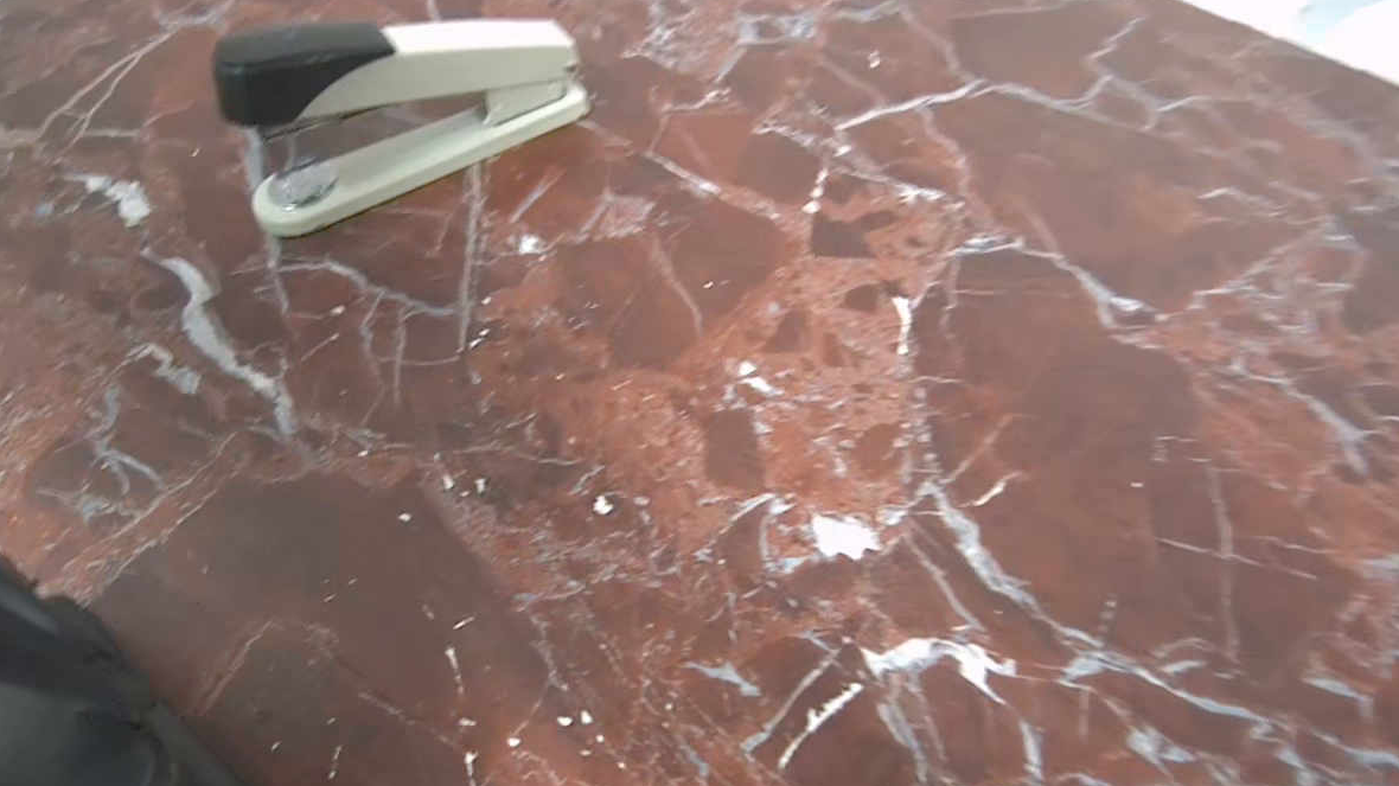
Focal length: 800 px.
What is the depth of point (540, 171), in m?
0.36
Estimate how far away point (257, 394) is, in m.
0.29
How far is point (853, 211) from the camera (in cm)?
34.3
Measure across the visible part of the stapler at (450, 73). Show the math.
Physical size ≈ 15.4 cm
Endpoints: (256, 137), (566, 36)
Apparent size = √((566 − 256)² + (137 − 36)²) = 326 px
